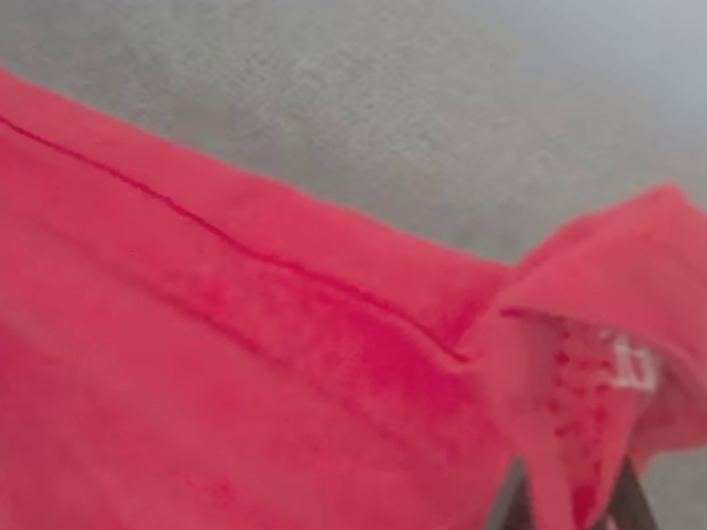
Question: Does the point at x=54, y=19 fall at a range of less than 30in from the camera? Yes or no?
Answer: Yes

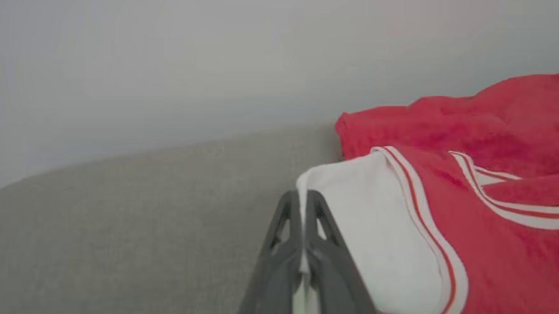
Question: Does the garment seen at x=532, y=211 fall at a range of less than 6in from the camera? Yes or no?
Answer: No

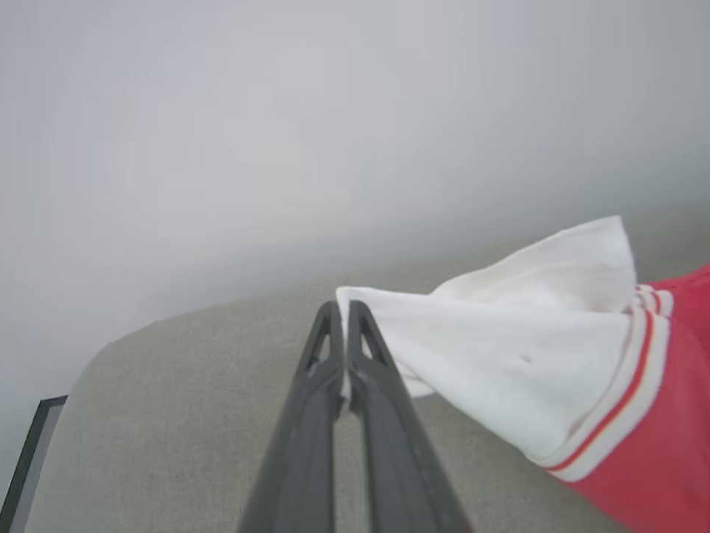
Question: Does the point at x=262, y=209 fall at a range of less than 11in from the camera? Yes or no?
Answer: No

